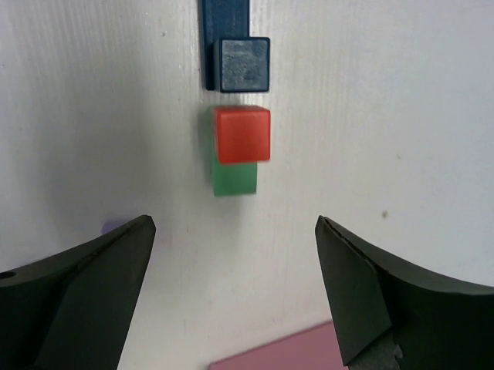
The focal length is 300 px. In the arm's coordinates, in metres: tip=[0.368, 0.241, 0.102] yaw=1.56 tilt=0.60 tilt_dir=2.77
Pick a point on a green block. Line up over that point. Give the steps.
Green block: pixel (232, 179)
Going straight down, the gripper lands at: (217, 185)
Error right in the image ~ 0.010 m
Error up in the image ~ 0.004 m
Image right, in the arm's axes = (cos(yaw), sin(yaw)) = (cos(1.56), sin(1.56)) = (0.011, 1.000)
Image up, in the arm's axes = (-sin(yaw), cos(yaw)) = (-1.000, 0.011)
Move = error right * image right + error up * image up = 0.010 * (0.011, 1.000) + 0.004 * (-1.000, 0.011) = (-0.004, 0.010) m
Goal = tip + move = (0.368, 0.241) + (-0.004, 0.010) = (0.364, 0.251) m
Distance to move = sqrt((-0.004)**2 + 0.010**2) = 0.011 m
Lined up before the move (within 0.02 m)? 0.011 < 0.02, so yes
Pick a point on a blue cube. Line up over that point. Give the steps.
Blue cube: pixel (241, 58)
Going straight down, the gripper lands at: (217, 185)
Error right in the image ~ 0.012 m
Error up in the image ~ 0.078 m
Image right, in the arm's axes = (cos(yaw), sin(yaw)) = (cos(1.56), sin(1.56)) = (0.011, 1.000)
Image up, in the arm's axes = (-sin(yaw), cos(yaw)) = (-1.000, 0.011)
Move = error right * image right + error up * image up = 0.012 * (0.011, 1.000) + 0.078 * (-1.000, 0.011) = (-0.078, 0.013) m
Goal = tip + move = (0.368, 0.241) + (-0.078, 0.013) = (0.290, 0.254) m
Distance to move = sqrt((-0.078)**2 + 0.013**2) = 0.079 m
Lined up before the move (within 0.02 m)? 0.079 >= 0.02, so no
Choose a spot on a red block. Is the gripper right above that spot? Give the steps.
Red block: pixel (242, 126)
Going straight down, the gripper lands at: (217, 185)
Error right in the image ~ 0.010 m
Error up in the image ~ 0.043 m
Image right, in the arm's axes = (cos(yaw), sin(yaw)) = (cos(1.56), sin(1.56)) = (0.011, 1.000)
Image up, in the arm's axes = (-sin(yaw), cos(yaw)) = (-1.000, 0.011)
Move = error right * image right + error up * image up = 0.010 * (0.011, 1.000) + 0.043 * (-1.000, 0.011) = (-0.043, 0.010) m
Goal = tip + move = (0.368, 0.241) + (-0.043, 0.010) = (0.325, 0.251) m
Distance to move = sqrt((-0.043)**2 + 0.010**2) = 0.044 m
Lined up (within 0.02 m)? 0.044 >= 0.02, so no
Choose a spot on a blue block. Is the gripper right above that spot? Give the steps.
Blue block: pixel (225, 17)
Going straight down, the gripper lands at: (217, 185)
Error right in the image ~ 0.009 m
Error up in the image ~ 0.104 m
Image right, in the arm's axes = (cos(yaw), sin(yaw)) = (cos(1.56), sin(1.56)) = (0.011, 1.000)
Image up, in the arm's axes = (-sin(yaw), cos(yaw)) = (-1.000, 0.011)
Move = error right * image right + error up * image up = 0.009 * (0.011, 1.000) + 0.104 * (-1.000, 0.011) = (-0.104, 0.010) m
Goal = tip + move = (0.368, 0.241) + (-0.104, 0.010) = (0.264, 0.251) m
Distance to move = sqrt((-0.104)**2 + 0.010**2) = 0.104 m
Lined up (within 0.02 m)? 0.104 >= 0.02, so no
